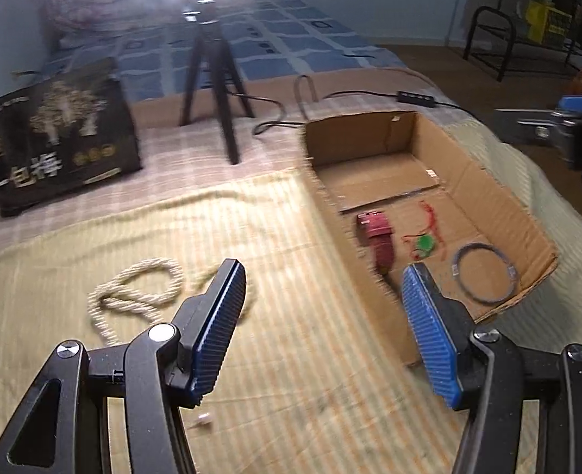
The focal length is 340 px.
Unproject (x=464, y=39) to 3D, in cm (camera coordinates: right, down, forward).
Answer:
(119.8, -133.5, 179.7)

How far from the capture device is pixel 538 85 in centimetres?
149.5

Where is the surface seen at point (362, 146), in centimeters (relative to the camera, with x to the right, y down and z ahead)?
(8.7, -11.1, 39.4)

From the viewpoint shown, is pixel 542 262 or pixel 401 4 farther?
pixel 401 4

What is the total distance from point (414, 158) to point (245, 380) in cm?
33.3

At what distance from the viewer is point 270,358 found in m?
0.25

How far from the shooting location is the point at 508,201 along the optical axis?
286 millimetres

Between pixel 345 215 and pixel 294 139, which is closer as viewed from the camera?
pixel 345 215

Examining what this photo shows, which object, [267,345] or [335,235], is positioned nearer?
[267,345]

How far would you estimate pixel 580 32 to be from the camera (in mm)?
1375

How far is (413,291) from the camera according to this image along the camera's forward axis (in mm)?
102

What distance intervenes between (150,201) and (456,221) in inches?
13.53

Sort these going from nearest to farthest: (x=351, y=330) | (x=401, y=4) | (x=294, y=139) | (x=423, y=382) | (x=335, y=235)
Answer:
(x=423, y=382)
(x=351, y=330)
(x=335, y=235)
(x=294, y=139)
(x=401, y=4)

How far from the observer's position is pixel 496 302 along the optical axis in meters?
0.27

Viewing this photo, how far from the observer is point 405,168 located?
39.2 cm

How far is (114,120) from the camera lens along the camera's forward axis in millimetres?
337

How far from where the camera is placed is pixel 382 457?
0.20 m

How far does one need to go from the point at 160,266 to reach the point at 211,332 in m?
0.24

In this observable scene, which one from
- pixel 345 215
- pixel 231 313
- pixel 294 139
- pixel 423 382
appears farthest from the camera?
pixel 294 139

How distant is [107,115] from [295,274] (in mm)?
277

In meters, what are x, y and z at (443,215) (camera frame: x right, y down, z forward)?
(0.169, -0.020, 0.345)

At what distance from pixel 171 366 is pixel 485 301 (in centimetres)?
28.6

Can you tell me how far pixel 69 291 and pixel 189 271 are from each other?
0.426ft
